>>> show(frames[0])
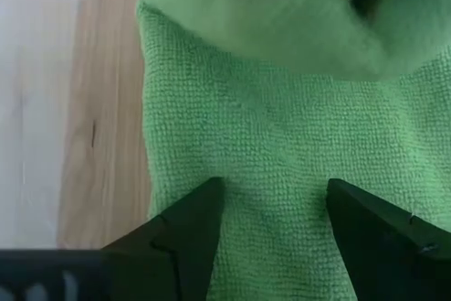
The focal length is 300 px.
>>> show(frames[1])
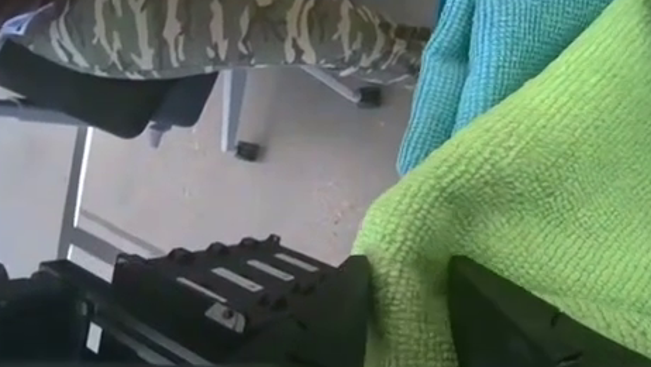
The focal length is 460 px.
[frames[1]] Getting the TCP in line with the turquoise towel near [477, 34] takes 1 in to the right and 2 in up.
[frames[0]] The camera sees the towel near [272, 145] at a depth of 4 in.
